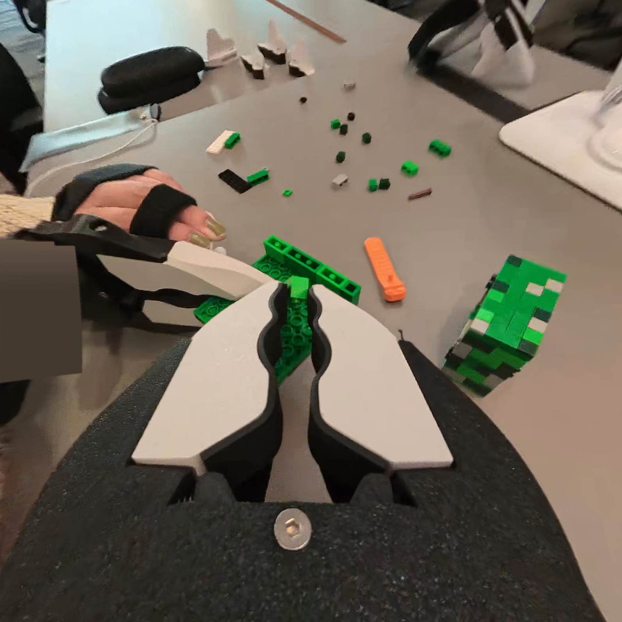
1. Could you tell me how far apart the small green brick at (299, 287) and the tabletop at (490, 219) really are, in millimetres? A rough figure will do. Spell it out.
Two hundred fifty-two millimetres
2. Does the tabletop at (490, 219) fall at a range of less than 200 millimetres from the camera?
No
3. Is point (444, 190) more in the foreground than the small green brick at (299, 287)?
No
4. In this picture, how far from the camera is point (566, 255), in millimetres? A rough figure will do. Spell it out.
Two hundred eighty millimetres
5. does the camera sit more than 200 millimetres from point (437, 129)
Yes
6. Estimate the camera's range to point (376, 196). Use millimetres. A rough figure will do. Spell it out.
Three hundred thirty-eight millimetres
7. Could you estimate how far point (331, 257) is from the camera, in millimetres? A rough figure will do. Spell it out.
Two hundred ninety-six millimetres
